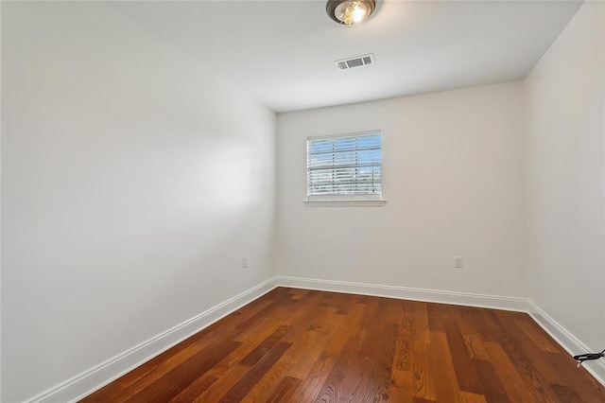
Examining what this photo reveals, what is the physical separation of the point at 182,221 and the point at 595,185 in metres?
2.82

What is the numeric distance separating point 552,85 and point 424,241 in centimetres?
177

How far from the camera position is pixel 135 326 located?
1.90 meters

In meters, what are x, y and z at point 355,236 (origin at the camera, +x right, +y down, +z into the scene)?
(0.65, 0.42, 3.48)

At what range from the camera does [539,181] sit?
2.53 meters

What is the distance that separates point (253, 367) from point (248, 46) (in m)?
2.34

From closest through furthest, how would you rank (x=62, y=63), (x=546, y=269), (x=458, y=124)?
(x=62, y=63) < (x=546, y=269) < (x=458, y=124)

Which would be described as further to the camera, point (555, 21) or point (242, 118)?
point (242, 118)

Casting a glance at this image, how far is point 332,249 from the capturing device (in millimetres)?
3600

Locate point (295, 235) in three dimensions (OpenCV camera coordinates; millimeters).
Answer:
(-94, 447, 3789)

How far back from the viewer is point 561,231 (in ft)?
7.09

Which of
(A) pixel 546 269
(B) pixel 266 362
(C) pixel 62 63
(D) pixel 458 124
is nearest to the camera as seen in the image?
(C) pixel 62 63

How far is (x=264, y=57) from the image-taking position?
2.41 m

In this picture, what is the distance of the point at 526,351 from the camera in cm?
205

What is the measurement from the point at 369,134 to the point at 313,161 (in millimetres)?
789

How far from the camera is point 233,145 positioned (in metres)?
2.98

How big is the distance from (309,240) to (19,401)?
281 centimetres

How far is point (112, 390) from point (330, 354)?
4.42 feet

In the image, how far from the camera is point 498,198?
116 inches

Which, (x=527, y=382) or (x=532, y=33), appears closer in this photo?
(x=527, y=382)

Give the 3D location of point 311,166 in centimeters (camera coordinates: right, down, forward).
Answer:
(12, -46, 379)

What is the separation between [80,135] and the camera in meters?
1.61
